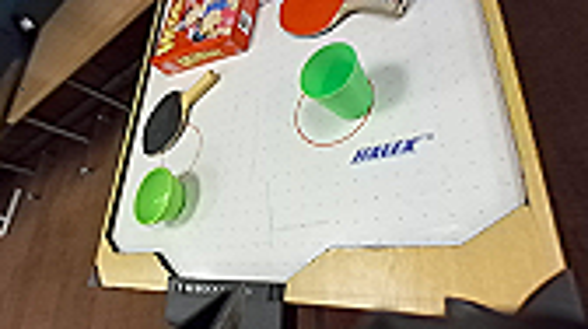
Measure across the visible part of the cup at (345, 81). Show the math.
Physical size ≈ 9.5 cm
Edge pixels: (313, 60), (374, 101)
Size in pixels = sqrt((374 - 313)^2 + (101 - 60)^2) = 73 px
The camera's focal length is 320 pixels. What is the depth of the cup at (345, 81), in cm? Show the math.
Depth = focal length * physical size / size in pixels = 320 * 9.5 / 73 = 41.6 cm
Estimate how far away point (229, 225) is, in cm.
50.5
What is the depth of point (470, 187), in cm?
32.0
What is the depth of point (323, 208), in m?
0.414
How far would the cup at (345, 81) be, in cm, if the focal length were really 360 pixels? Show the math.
Depth = focal length * physical size / size in pixels = 360 * 9.5 / 73 = 46.8 cm
